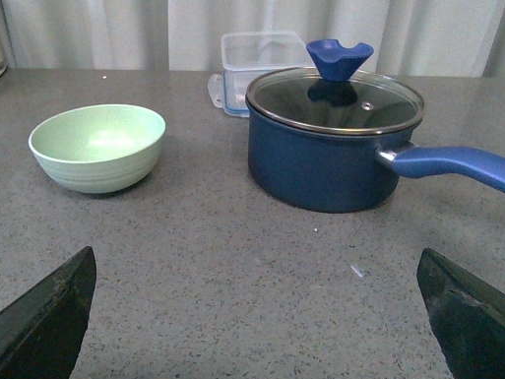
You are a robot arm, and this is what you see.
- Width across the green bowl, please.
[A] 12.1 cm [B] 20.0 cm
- A
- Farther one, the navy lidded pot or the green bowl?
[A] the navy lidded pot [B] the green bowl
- B
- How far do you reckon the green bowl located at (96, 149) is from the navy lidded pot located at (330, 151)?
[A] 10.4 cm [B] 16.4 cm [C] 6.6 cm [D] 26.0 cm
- D
